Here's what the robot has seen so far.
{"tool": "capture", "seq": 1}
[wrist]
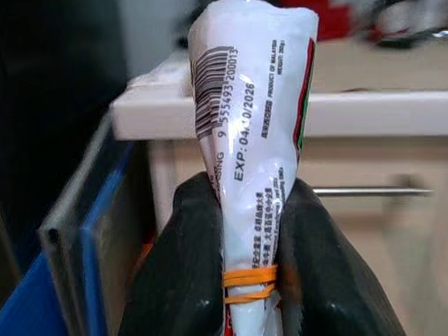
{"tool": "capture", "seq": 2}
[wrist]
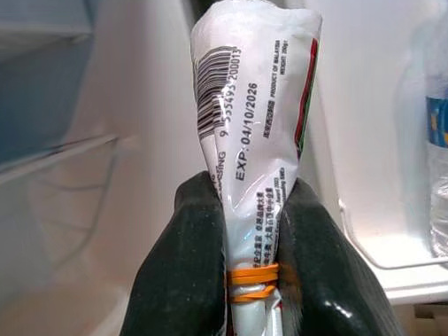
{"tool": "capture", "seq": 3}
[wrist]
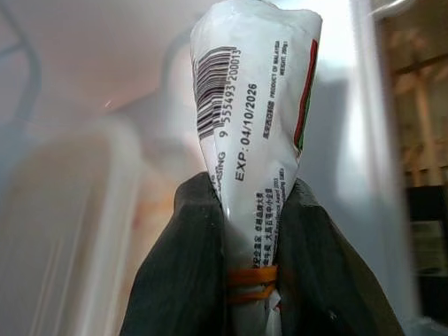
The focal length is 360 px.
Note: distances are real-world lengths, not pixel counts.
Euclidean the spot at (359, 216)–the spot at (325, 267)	8cm
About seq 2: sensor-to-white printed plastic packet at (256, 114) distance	8cm
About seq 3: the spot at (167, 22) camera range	19cm
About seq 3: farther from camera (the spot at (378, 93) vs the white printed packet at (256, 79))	the spot at (378, 93)
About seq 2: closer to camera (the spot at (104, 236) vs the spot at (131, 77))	the spot at (131, 77)
